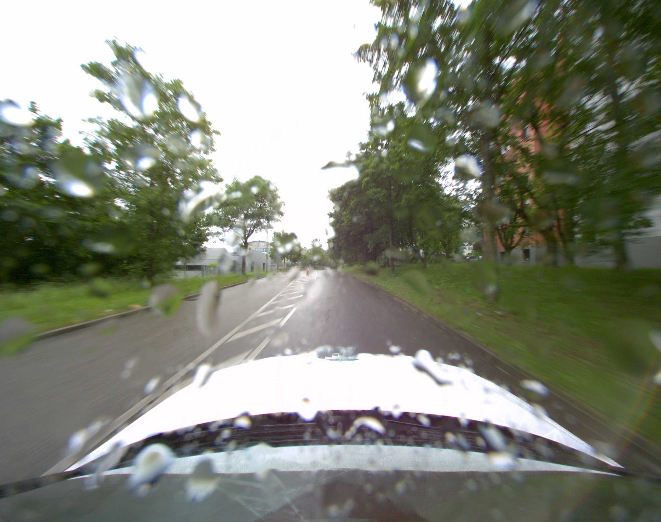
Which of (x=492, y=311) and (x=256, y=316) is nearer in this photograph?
(x=492, y=311)

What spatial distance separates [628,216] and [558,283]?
5.31m

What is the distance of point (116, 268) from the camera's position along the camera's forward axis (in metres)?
24.7

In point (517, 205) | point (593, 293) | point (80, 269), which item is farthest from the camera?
point (80, 269)

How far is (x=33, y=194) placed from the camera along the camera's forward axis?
43.4 ft

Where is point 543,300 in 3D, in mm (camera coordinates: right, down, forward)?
(5157, 987, 6113)

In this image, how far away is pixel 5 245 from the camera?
1421 cm

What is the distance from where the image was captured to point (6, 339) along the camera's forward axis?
4776 millimetres

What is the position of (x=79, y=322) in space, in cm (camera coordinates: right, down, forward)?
(-636, 154, 615)

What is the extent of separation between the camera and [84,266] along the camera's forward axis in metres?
24.4

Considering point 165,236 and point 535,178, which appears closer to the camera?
point 535,178

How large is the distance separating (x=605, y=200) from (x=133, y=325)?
390 inches

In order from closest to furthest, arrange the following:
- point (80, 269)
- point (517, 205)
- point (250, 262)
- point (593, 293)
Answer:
point (593, 293)
point (517, 205)
point (80, 269)
point (250, 262)

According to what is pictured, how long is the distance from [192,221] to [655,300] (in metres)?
17.8

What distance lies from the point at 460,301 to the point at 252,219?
984 inches

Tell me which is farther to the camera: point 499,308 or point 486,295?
point 486,295

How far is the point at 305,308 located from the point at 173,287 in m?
9.28

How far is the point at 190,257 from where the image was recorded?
46.4 feet

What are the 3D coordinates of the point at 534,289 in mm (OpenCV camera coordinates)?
(5335, 801, 6625)

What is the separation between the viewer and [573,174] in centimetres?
494

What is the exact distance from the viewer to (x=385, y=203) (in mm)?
15402

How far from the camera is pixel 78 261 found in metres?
21.8

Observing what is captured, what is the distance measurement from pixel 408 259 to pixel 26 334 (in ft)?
147
